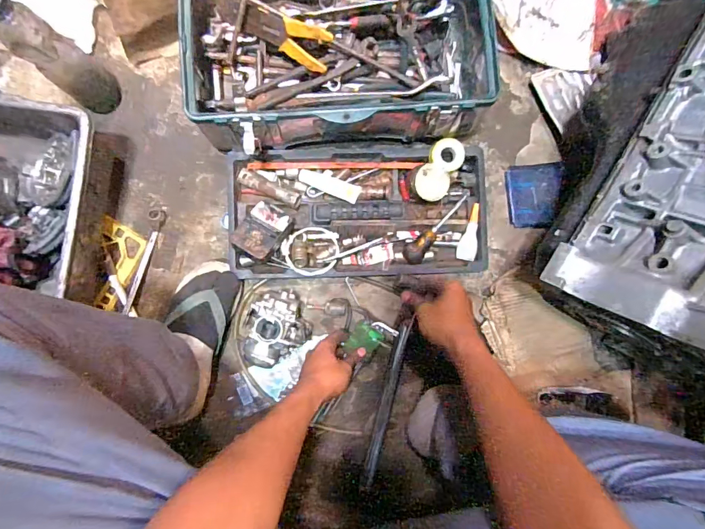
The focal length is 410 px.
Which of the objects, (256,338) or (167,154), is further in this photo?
(167,154)

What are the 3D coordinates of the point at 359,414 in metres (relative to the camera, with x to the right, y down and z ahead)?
(0.011, 0.258, 0.706)

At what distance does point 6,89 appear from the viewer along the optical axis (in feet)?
2.289

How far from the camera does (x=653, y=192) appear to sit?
0.481m

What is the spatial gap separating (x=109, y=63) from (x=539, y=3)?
0.764 m

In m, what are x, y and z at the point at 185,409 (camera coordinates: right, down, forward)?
(-0.243, 0.211, 0.597)

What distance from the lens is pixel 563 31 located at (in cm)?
73.4

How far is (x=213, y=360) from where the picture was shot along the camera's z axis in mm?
666

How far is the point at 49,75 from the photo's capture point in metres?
0.595

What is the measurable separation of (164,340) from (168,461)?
24.4 cm

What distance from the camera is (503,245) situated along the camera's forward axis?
2.411ft

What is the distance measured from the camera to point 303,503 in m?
0.632

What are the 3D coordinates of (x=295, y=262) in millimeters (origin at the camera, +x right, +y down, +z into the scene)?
(-95, -3, 678)

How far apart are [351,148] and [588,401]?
58.6cm

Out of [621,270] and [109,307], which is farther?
[109,307]

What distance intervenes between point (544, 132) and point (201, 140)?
616mm

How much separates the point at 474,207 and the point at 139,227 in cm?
57.2

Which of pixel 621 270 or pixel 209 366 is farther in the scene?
pixel 209 366

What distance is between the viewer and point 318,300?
0.715 m

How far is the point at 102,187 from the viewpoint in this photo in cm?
69.0

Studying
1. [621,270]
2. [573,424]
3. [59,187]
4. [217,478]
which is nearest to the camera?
[217,478]

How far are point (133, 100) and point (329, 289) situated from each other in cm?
47.2

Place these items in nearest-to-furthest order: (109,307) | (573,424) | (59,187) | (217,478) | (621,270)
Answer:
1. (217,478)
2. (621,270)
3. (573,424)
4. (59,187)
5. (109,307)
